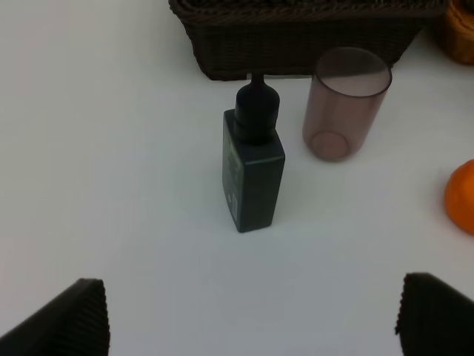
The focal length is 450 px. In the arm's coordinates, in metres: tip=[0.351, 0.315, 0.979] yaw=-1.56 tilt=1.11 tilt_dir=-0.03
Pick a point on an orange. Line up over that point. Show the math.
Orange: pixel (462, 196)
Spot straight below the gripper: below the image
Error right in the image ≈ 0.211 m
Error up in the image ≈ 0.191 m
Image right, in the arm's axes = (cos(yaw), sin(yaw)) = (cos(-1.56), sin(-1.56)) = (0.011, -1.000)
Image up, in the arm's axes = (-sin(yaw), cos(yaw)) = (1.000, 0.011)
Move = error right · image right + error up · image up = 0.211 · (0.011, -1.000) + 0.191 · (1.000, 0.011) = (0.193, -0.209) m
Goal = tip + move = (0.351, 0.315) + (0.193, -0.209) = (0.544, 0.106) m
Distance to move = √(0.193² + (-0.209)²) = 0.284 m
Lined up already (within 0.02 m)? 0.284 ≥ 0.02, so no
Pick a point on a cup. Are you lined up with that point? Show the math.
Cup: pixel (344, 103)
Spot straight below the gripper: below the image
Error right in the image ≈ 0.100 m
Error up in the image ≈ 0.245 m
Image right, in the arm's axes = (cos(yaw), sin(yaw)) = (cos(-1.56), sin(-1.56)) = (0.011, -1.000)
Image up, in the arm's axes = (-sin(yaw), cos(yaw)) = (1.000, 0.011)
Move = error right · image right + error up · image up = 0.100 · (0.011, -1.000) + 0.245 · (1.000, 0.011) = (0.246, -0.097) m
Goal = tip + move = (0.351, 0.315) + (0.246, -0.097) = (0.597, 0.218) m
Distance to move = √(0.246² + (-0.097)²) = 0.264 m
Lined up (within 0.02 m)? 0.264 ≥ 0.02, so no
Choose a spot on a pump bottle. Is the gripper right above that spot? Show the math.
Pump bottle: pixel (252, 167)
Spot straight below the gripper: below the image
Error right in the image ≈ 0.018 m
Error up in the image ≈ 0.167 m
Image right, in the arm's axes = (cos(yaw), sin(yaw)) = (cos(-1.56), sin(-1.56)) = (0.011, -1.000)
Image up, in the arm's axes = (-sin(yaw), cos(yaw)) = (1.000, 0.011)
Move = error right · image right + error up · image up = 0.018 · (0.011, -1.000) + 0.167 · (1.000, 0.011) = (0.167, -0.016) m
Goal = tip + move = (0.351, 0.315) + (0.167, -0.016) = (0.518, 0.299) m
Distance to move = √(0.167² + (-0.016)²) = 0.168 m
Lined up (within 0.02 m)? 0.168 ≥ 0.02, so no
